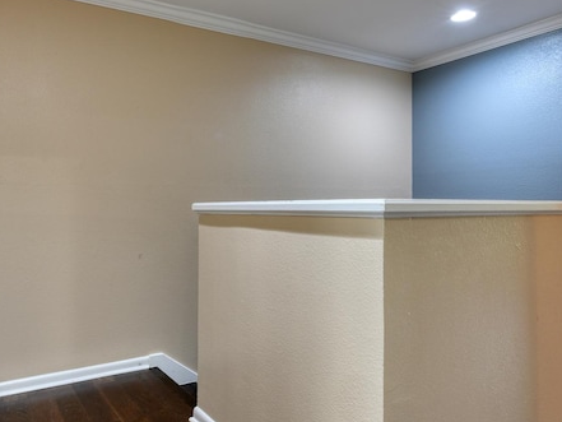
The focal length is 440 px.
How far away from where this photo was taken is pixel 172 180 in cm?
291

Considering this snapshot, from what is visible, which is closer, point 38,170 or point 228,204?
point 228,204

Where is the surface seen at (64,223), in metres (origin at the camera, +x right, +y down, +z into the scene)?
(-1.29, 0.08, 2.49)

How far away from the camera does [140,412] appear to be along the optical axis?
220cm

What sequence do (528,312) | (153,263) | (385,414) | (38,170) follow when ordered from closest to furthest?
(385,414) → (528,312) → (38,170) → (153,263)

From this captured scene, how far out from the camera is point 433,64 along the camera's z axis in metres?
4.12

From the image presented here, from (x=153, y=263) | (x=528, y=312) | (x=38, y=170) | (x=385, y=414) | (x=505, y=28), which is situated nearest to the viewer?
(x=385, y=414)

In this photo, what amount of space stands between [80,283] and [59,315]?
0.22m

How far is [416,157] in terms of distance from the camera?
430 cm

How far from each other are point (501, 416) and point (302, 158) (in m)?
2.40

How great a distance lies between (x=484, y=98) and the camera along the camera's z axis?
376cm

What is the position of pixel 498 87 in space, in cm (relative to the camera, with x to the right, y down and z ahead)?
(169, -97, 366)

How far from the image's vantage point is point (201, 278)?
210 cm

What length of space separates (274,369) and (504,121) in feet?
9.63

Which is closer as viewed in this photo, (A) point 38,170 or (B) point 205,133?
(A) point 38,170

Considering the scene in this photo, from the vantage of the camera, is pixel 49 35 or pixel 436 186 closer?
pixel 49 35

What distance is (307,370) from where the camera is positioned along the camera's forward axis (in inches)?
59.0

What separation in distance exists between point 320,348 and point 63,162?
74.8 inches

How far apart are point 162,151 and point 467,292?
208 cm

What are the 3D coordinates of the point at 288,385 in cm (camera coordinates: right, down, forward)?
(2, 62, 159)

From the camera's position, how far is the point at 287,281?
159cm

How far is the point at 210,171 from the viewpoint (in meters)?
3.10

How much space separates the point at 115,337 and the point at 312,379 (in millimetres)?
1664
